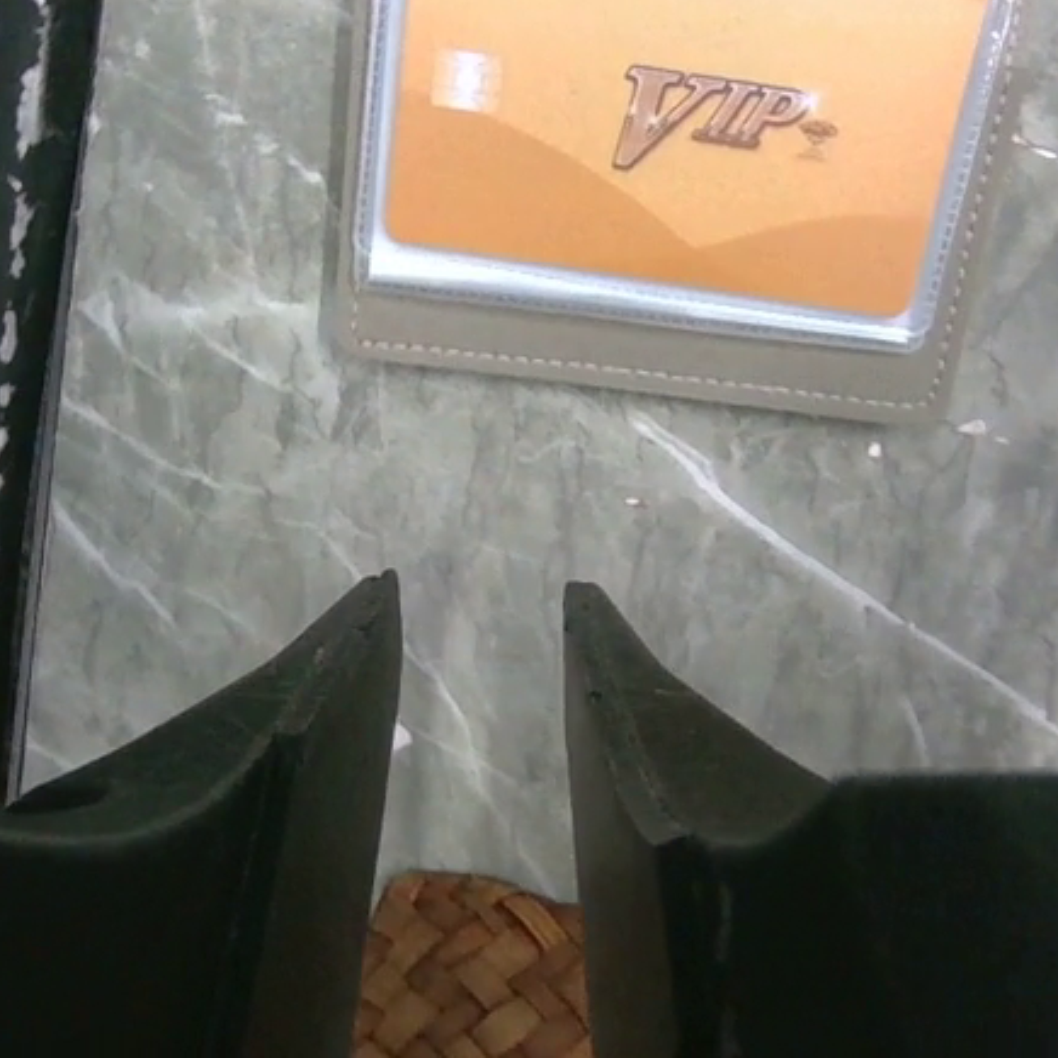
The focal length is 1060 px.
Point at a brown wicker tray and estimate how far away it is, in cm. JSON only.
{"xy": [471, 959], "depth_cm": 19.8}
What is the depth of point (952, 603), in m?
0.20
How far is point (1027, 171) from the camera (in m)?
0.17
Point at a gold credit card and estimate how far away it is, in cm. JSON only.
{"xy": [680, 86], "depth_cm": 16.2}
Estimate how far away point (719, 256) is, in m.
0.17
